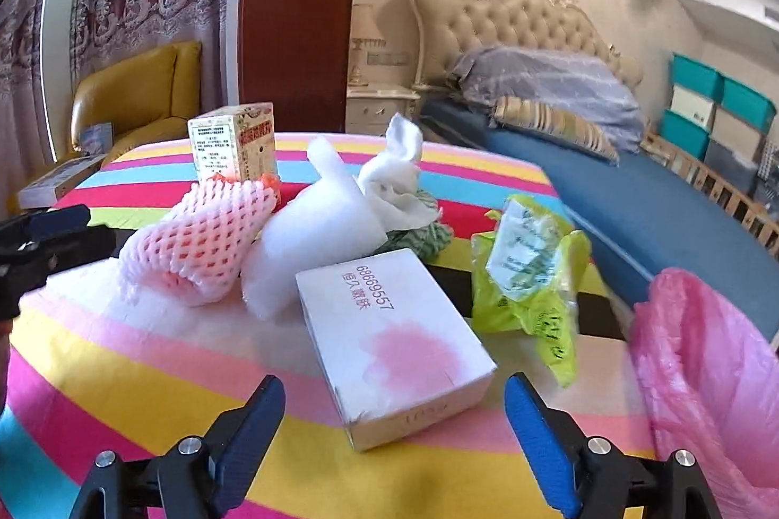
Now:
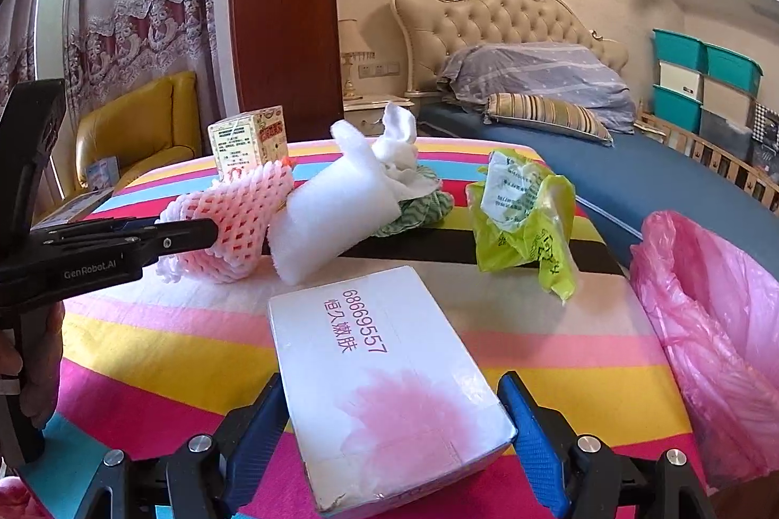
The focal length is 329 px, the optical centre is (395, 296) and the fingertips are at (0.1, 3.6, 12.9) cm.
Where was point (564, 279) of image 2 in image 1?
[566, 363]
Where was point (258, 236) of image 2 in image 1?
[227, 264]
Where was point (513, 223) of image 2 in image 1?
[521, 290]
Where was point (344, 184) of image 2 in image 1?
[325, 212]
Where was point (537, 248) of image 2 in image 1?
[542, 322]
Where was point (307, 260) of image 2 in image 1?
[281, 294]
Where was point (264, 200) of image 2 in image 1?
[235, 227]
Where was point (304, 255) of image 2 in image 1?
[278, 288]
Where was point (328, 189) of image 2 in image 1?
[308, 216]
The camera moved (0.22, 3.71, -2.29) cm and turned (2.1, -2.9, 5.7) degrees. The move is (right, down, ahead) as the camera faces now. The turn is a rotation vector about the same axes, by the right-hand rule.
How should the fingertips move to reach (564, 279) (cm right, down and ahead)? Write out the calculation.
Match in image 1: (566, 363)
Lens distortion: too large to triangulate
Depth by eye ≈ 15.0 cm
Right of the camera ≈ 8.5 cm
Down from the camera ≈ -0.9 cm
Offset = (right, down, depth) - fingertips = (8.5, -0.9, 15.0) - (0.1, 3.6, 12.9) = (8.4, -4.5, 2.1) cm
Would closing now pinch that exact spot? no
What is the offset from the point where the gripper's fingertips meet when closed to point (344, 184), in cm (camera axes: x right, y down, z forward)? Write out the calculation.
Match in image 1: (325, 212)
Lens distortion: too large to triangulate
Depth by eye ≈ 18.7 cm
Right of the camera ≈ -3.1 cm
Down from the camera ≈ -6.7 cm
Offset = (right, down, depth) - fingertips = (-3.1, -6.7, 18.7) - (0.1, 3.6, 12.9) = (-3.2, -10.3, 5.8) cm
Would closing now pinch that exact spot? no
